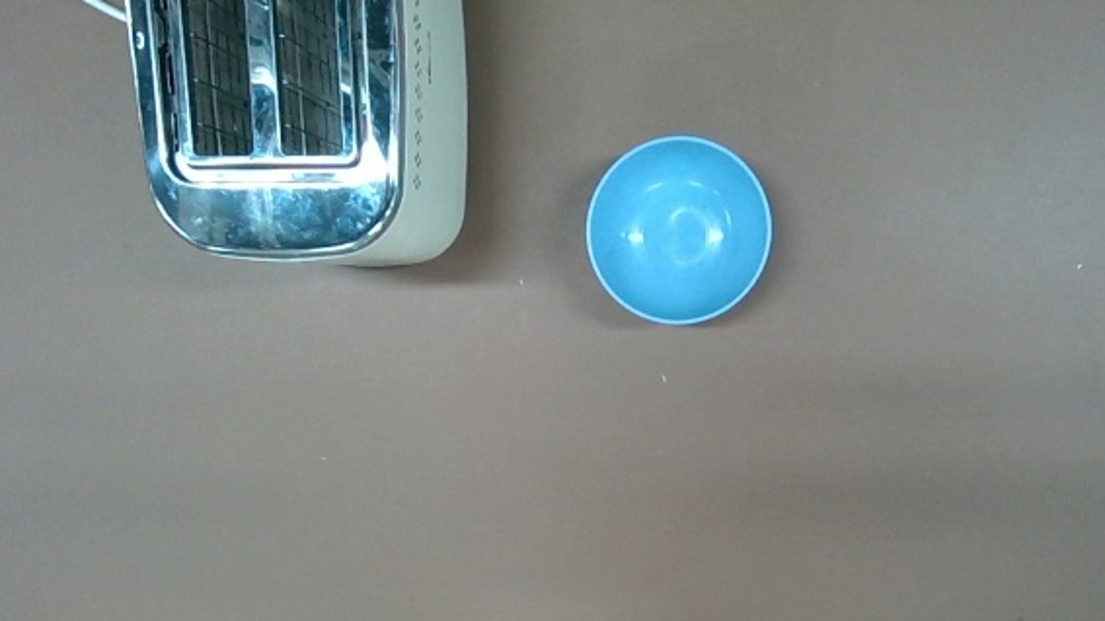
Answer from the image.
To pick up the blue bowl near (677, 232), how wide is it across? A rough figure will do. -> ~137 millimetres.
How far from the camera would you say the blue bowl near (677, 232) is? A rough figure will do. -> ~593 millimetres.
